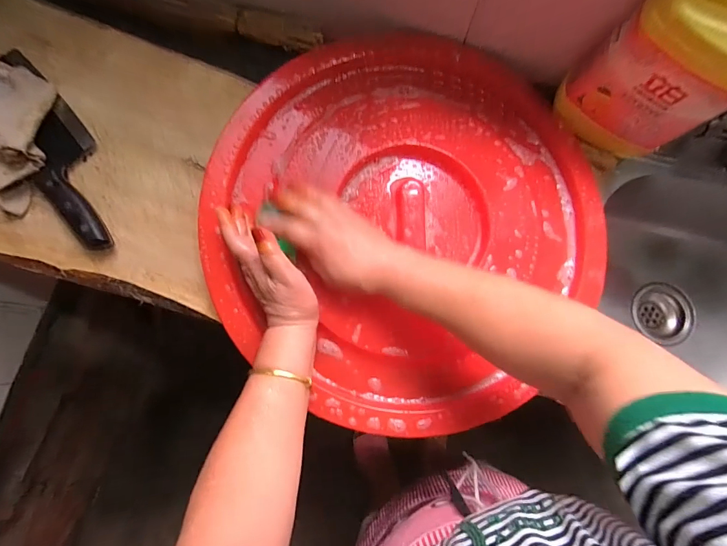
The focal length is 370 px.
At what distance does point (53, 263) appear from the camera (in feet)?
1.442

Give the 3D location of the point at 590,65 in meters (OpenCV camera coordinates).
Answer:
(0.271, -0.249, 0.447)

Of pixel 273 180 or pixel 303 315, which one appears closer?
pixel 303 315

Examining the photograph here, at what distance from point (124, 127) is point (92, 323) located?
82.8 centimetres

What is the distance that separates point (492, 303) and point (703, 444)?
0.514 ft

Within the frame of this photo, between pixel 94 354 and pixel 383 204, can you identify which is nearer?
pixel 383 204

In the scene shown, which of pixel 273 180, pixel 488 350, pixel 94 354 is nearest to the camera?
pixel 488 350

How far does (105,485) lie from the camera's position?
1220 mm

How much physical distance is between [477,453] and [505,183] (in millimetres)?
1334

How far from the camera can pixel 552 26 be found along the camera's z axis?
1.698ft

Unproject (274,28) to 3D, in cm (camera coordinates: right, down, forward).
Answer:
(-12.3, -34.0, 51.9)

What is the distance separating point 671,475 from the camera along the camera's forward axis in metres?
0.196

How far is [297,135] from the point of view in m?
0.468

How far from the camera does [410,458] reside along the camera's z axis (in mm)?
1273

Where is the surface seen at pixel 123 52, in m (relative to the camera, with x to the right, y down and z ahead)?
(-0.315, -0.289, 0.490)

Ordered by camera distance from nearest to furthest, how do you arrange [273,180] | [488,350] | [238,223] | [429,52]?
[488,350] < [238,223] < [273,180] < [429,52]

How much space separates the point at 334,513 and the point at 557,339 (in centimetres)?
117.6

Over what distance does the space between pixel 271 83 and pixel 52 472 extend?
113.2 cm

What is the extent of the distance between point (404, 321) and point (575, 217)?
0.878 ft

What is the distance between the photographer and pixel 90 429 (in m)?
1.161

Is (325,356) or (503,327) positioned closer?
(503,327)

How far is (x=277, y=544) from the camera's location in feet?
0.916

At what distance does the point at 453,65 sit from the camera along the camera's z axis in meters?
0.497
